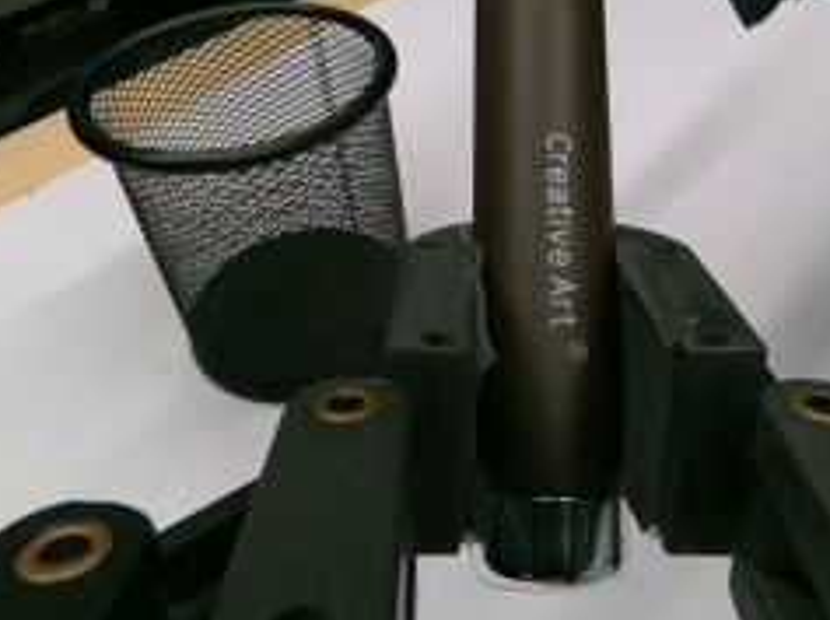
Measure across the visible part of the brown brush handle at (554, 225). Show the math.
Real size ≈ 1.7 cm
Edge pixels: (474, 227), (614, 224)
Size in the image = sqrt((614 - 474)^2 + (227 - 224)^2) = 140 px
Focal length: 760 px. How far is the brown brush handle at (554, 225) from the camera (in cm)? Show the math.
Distance from the camera = focal length * real size / size in the image = 760 * 1.7 / 140 = 9.2 cm
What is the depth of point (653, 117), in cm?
36.7
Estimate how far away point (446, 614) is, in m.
0.200
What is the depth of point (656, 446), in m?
0.078
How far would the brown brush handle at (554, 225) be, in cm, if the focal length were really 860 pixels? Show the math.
Distance from the camera = focal length * real size / size in the image = 860 * 1.7 / 140 = 10.4 cm
